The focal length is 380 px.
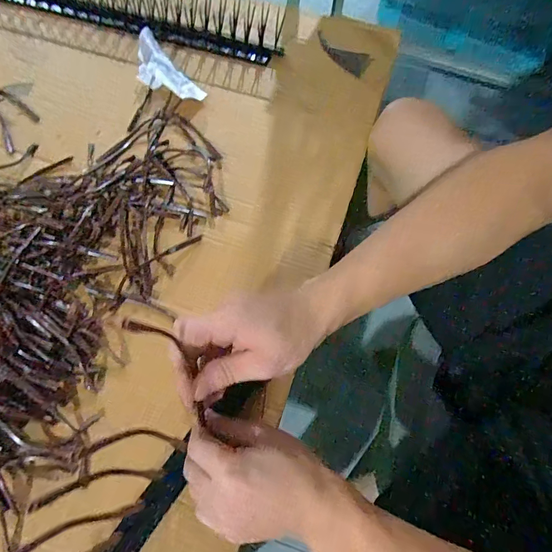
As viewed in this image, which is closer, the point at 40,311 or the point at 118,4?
the point at 40,311

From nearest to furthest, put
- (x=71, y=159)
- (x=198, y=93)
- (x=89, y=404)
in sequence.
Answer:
(x=89, y=404) → (x=71, y=159) → (x=198, y=93)

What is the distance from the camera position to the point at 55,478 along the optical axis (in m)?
0.342

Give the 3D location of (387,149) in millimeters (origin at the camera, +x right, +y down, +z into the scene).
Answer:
(152, -173, 519)

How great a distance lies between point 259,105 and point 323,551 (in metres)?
0.562

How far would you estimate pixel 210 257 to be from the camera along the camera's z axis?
45.5 cm

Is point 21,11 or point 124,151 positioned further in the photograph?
point 21,11

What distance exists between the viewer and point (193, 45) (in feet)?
2.053

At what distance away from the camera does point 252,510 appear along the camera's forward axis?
0.277 meters

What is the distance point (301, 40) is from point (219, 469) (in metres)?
0.686

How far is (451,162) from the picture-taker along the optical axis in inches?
19.31

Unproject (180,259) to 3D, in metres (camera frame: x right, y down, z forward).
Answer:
(-0.113, -0.019, 0.446)

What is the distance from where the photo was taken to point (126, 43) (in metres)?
0.618

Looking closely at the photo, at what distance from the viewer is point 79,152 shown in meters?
0.511

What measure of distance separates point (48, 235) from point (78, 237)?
32 mm

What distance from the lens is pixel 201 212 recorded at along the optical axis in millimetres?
479

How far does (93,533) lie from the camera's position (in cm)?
33.9

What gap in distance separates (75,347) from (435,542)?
0.363 metres

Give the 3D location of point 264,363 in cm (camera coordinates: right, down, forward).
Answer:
(-0.9, 6.6, 28.8)

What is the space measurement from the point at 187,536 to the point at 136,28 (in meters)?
0.718

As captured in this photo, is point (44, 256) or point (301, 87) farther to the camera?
point (301, 87)

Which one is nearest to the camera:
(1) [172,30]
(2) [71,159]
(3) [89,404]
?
(3) [89,404]

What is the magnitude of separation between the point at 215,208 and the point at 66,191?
0.182 m
